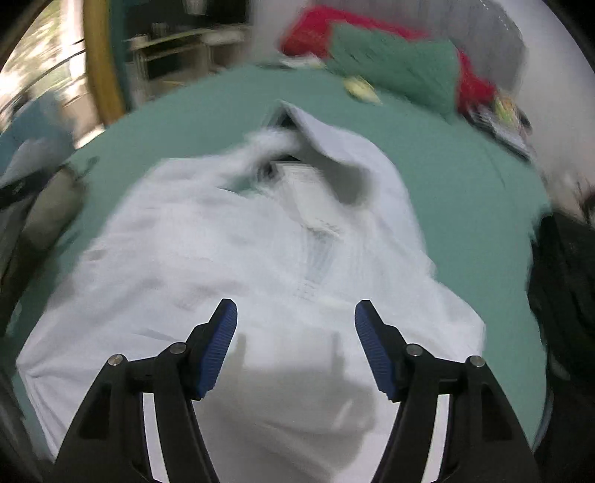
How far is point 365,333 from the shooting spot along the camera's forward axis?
0.317ft

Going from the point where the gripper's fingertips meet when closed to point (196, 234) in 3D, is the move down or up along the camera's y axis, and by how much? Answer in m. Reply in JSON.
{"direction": "up", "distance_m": 0.047}

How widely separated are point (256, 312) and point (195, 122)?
465 mm

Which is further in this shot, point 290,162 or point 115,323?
point 290,162

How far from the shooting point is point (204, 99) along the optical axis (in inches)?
20.51

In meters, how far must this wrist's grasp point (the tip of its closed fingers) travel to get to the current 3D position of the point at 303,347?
0.04

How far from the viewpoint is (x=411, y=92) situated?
0.64m

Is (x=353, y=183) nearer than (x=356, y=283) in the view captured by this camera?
No

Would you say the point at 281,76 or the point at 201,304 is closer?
the point at 201,304

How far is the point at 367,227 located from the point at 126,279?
0.23 metres

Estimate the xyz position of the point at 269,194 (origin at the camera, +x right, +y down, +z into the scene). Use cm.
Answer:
(-2.8, -5.4, 23.6)

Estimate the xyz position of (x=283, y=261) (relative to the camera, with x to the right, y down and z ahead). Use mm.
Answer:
(-11, 12, 190)

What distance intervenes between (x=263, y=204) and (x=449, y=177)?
363mm

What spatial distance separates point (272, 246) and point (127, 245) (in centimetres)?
14.4

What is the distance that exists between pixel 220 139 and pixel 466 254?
0.45 meters

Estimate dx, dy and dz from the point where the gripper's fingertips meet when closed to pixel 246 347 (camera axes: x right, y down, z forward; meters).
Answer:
(-0.037, 0.037, 0.022)

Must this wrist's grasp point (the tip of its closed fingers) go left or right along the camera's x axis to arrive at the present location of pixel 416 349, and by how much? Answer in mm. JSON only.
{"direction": "right", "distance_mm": 44}

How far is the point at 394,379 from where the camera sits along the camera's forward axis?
0.06 meters

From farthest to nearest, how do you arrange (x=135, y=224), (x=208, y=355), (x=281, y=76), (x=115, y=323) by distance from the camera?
(x=281, y=76), (x=135, y=224), (x=115, y=323), (x=208, y=355)

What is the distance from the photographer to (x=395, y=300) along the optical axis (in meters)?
0.17

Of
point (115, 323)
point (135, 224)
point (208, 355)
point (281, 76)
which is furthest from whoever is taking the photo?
point (281, 76)

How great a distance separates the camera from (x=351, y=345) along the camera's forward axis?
0.15m

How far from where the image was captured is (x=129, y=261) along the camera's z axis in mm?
170

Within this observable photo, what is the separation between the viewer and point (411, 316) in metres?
0.17

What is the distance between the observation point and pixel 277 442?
12.7 cm

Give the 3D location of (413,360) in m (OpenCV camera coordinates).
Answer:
(0.041, 0.040, 0.066)

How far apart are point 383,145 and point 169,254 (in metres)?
0.41
